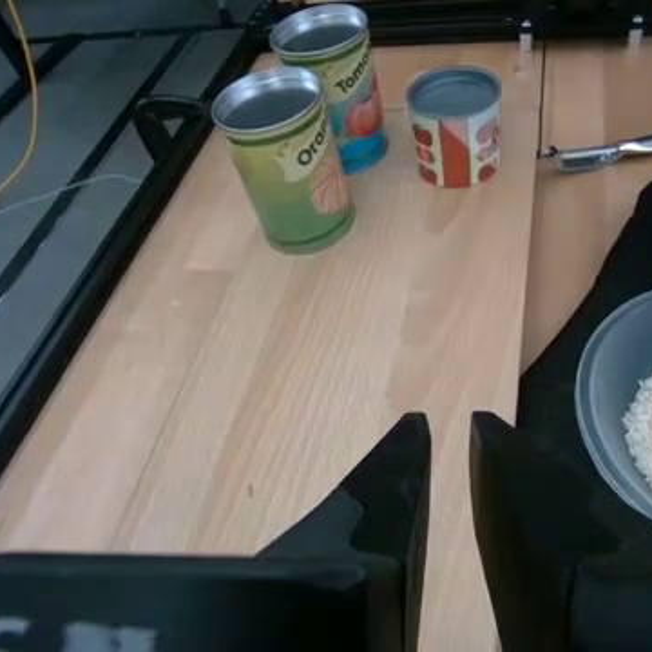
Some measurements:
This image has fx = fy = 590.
- The gripper is over the green-labelled can at (270, 118) and must go to the tomato can at (455, 93). Which way across the image should it move, right or left?
- Right
- Asked which side of the tomato can at (455, 93) the green-labelled can at (270, 118) is on, which answer would be a lie, right or left?
- Right
